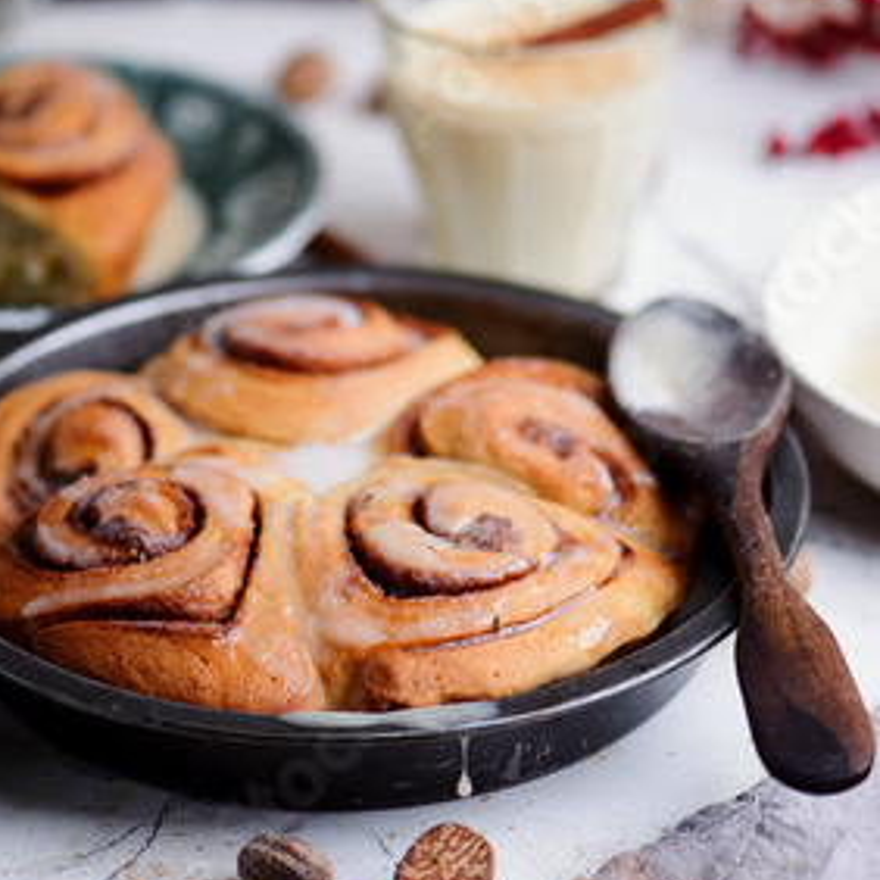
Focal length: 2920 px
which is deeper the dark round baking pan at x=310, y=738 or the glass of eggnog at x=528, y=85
The glass of eggnog
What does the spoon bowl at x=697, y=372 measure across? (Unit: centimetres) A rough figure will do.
5 cm
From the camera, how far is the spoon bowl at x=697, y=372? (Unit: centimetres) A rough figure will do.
76 cm
